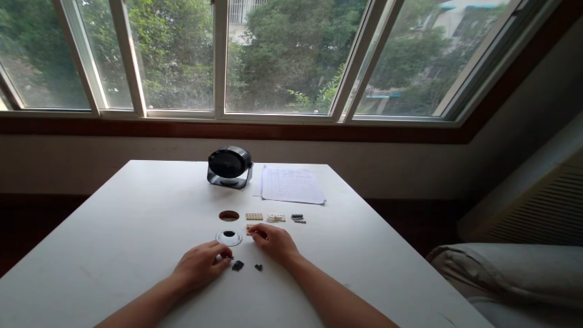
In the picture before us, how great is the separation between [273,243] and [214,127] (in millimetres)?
1208

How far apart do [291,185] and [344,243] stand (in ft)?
1.081

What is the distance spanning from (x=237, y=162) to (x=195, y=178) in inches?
8.91

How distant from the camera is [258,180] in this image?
0.859 meters

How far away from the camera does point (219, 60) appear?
1128 millimetres

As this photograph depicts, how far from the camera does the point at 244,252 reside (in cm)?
48.9

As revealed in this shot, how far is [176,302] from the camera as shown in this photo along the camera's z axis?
31.9 cm

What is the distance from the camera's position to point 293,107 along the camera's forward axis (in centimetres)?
780.8

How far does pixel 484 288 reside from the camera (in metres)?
1.033

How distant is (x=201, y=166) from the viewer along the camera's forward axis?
91.0cm

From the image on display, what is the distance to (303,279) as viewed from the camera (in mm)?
413

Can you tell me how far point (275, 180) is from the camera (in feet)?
2.901

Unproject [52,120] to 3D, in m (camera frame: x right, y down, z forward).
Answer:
(-1.466, -0.384, 1.073)

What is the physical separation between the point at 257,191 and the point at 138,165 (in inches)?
22.52

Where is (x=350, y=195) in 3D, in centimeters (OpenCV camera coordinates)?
(19.2, 14.6, 85.5)

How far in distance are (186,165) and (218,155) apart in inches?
11.21

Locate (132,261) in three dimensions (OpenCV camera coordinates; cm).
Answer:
(-34.3, 28.8, 39.8)

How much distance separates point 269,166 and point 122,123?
3.357 ft
